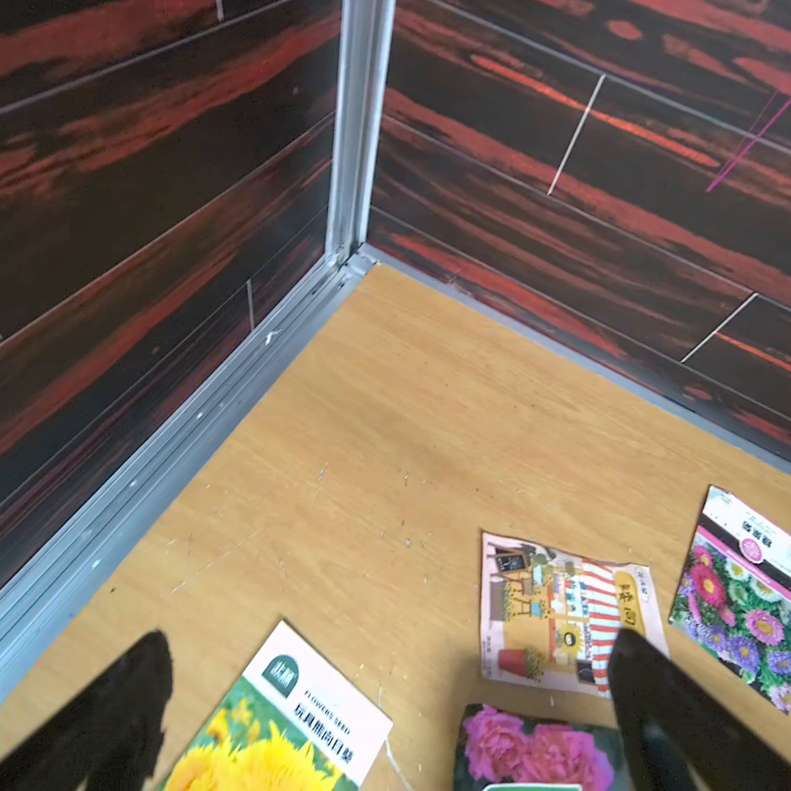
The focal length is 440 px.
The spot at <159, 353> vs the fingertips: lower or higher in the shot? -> Higher.
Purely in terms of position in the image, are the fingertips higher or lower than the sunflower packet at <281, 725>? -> Higher.
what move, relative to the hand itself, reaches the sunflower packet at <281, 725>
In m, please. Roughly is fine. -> Left 0.07 m, down 0.26 m and forward 0.13 m.
